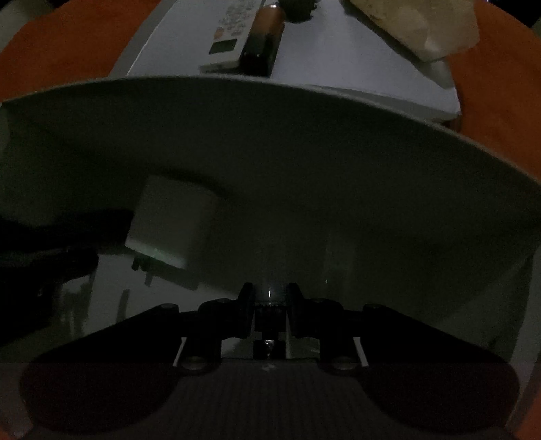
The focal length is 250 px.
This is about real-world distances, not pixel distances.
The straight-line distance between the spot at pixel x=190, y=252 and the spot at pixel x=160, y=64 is 8 inches.
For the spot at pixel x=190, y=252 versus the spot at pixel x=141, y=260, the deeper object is the spot at pixel x=141, y=260.
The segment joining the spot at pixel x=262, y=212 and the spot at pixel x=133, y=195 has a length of 4 inches.
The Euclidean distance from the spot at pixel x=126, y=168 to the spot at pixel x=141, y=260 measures 3 inches.
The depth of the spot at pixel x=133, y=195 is 8 inches.
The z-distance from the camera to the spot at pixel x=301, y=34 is 8 inches.
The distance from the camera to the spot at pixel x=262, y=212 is 7 inches.
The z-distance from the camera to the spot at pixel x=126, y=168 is 8 inches.
